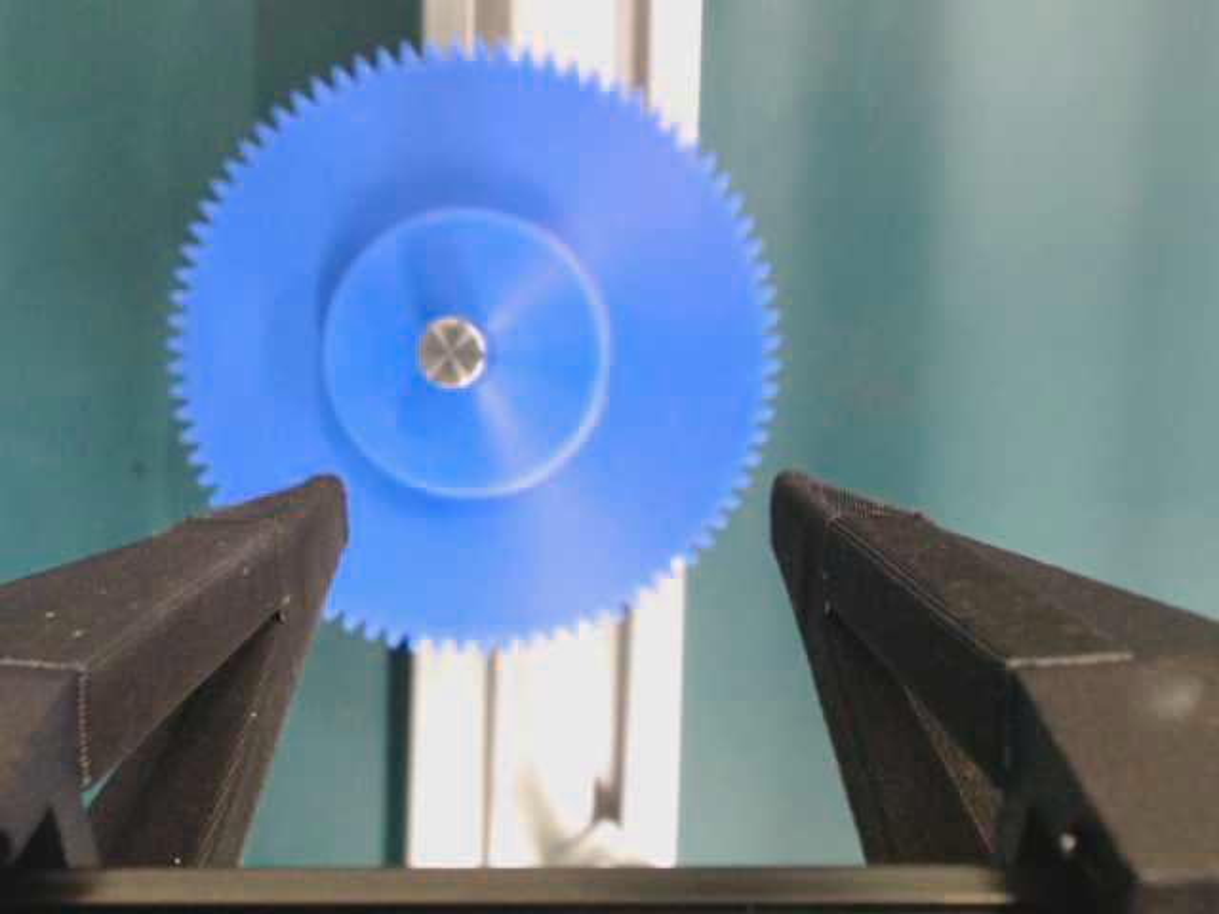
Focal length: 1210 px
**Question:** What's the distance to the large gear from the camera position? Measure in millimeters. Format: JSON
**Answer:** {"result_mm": 211}

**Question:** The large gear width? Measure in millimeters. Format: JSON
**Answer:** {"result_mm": 116}

